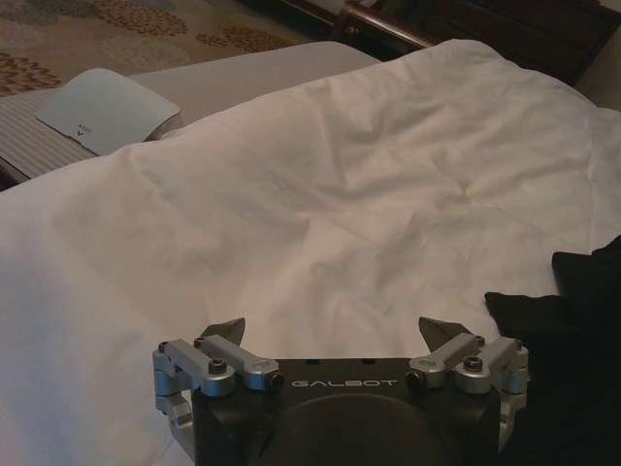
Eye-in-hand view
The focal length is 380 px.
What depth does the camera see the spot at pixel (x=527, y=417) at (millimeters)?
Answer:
279
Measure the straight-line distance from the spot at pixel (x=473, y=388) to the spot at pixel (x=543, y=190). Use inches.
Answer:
21.7
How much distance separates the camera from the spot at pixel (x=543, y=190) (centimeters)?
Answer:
57.9
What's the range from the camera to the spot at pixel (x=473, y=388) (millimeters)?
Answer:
131
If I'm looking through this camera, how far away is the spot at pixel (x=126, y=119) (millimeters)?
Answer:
626
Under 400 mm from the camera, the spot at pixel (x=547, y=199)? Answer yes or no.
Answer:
no
